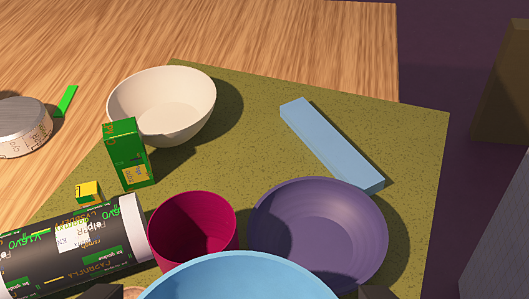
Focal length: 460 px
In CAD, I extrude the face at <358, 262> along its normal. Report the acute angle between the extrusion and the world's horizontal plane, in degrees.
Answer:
59°
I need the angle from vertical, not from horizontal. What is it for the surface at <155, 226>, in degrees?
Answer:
0°
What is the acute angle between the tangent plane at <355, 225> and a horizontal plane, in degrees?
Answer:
33°
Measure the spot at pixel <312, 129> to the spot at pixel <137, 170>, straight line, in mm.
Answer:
207 millimetres
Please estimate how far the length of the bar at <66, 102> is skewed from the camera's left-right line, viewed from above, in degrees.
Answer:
89°
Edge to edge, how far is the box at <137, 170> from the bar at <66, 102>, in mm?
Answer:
149 millimetres
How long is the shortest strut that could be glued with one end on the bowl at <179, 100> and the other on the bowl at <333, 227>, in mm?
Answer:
122 millimetres
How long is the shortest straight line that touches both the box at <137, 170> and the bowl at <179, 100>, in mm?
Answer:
7 millimetres
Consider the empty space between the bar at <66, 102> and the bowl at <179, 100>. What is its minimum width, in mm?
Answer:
92 millimetres
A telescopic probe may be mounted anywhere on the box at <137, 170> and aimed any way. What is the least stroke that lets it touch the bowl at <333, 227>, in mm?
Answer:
129 millimetres
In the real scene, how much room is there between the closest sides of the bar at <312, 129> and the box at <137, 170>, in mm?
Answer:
173 millimetres
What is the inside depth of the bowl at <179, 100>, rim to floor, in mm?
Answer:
42 millimetres
